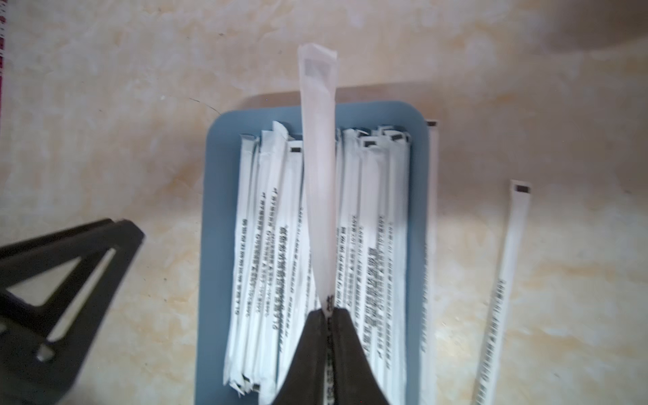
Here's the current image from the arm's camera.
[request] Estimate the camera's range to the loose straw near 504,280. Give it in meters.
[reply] 0.178 m
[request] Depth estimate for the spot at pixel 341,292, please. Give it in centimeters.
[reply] 20.0 cm
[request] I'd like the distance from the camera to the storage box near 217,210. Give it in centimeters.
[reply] 23.6 cm
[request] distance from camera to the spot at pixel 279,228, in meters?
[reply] 0.219 m
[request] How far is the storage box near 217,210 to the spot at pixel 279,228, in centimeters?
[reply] 7.1 cm
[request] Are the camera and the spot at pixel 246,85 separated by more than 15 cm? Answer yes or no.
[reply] yes
